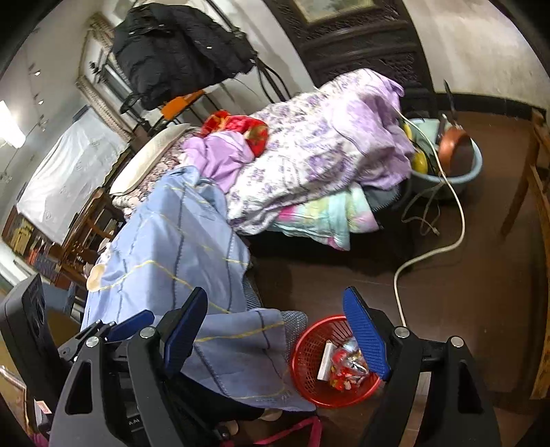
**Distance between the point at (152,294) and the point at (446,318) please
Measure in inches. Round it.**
Around 27 inches, point to point.

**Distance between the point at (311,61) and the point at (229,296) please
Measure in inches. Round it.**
Around 42 inches, point to point.

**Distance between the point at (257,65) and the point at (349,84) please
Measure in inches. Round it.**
Around 24 inches, point to point.

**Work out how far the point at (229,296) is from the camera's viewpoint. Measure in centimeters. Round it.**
The depth is 47 centimeters.

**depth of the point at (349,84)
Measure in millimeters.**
About 575 millimeters.

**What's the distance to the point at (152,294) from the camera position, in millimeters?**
Around 266 millimeters.

